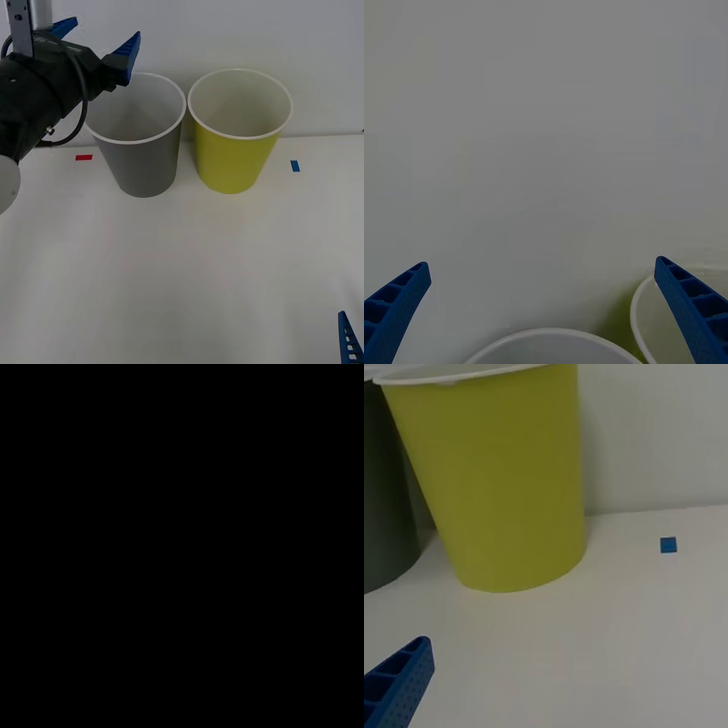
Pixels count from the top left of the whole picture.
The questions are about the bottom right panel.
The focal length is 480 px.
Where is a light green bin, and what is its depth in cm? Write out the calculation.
Pixel: (495, 476)
Opposite edges: (417, 480), (581, 466)
Span in pixels = √((581 − 417)² + (480 − 466)²) = 165 px
Actual span ≈ 17.5 cm
Depth = focal length × actual span / span in pixels = 480 × 17.5 / 165 = 50.9 cm
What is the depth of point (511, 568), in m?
0.51
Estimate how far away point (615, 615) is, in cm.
45.1
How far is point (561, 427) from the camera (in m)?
0.47
